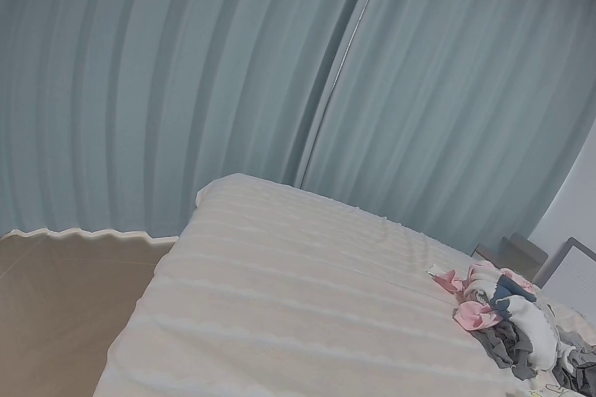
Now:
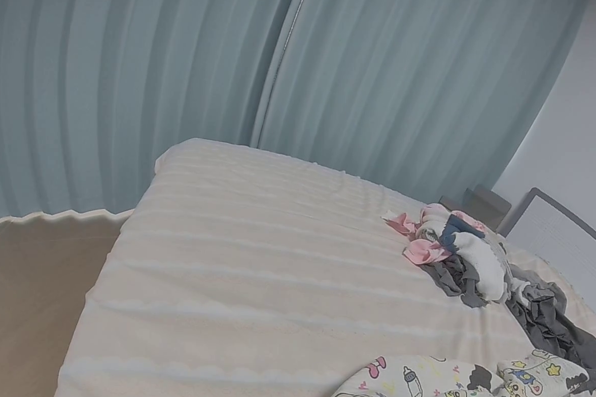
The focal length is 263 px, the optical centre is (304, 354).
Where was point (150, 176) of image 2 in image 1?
[191, 208]
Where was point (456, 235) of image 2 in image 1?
[510, 300]
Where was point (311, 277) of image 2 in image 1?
[364, 350]
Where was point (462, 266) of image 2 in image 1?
[515, 335]
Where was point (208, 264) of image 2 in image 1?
[252, 329]
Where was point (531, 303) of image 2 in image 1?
[576, 370]
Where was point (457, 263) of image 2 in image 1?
[509, 331]
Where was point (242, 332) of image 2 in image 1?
out of view
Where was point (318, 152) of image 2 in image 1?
[360, 195]
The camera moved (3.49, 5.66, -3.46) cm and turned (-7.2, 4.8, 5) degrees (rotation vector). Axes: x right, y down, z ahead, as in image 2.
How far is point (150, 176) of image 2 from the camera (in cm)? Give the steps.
Same point in image 1: (191, 208)
Lens distortion: too large to triangulate
Depth ~ 100.5 cm
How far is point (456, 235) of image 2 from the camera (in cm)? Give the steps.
Same point in image 1: (510, 300)
Lens distortion: too large to triangulate
Depth ~ 48.7 cm
